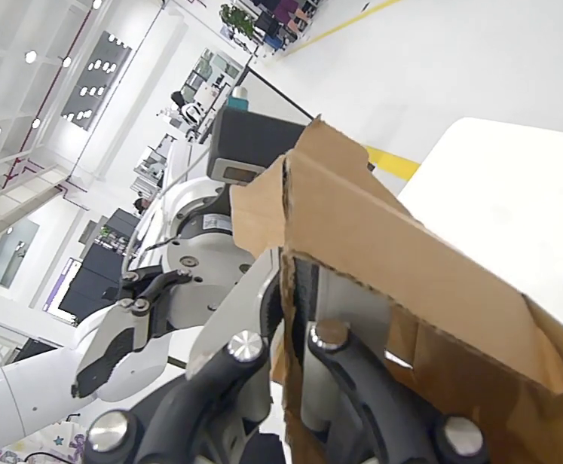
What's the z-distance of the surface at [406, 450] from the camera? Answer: About 0.2ft
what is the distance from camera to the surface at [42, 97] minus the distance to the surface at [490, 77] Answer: About 16.2ft
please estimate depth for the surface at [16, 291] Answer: About 19.8ft
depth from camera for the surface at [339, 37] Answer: About 13.0ft
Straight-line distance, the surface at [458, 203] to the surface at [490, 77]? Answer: About 4.8ft
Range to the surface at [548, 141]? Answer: About 1.3ft
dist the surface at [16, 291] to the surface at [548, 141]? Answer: About 24.6ft
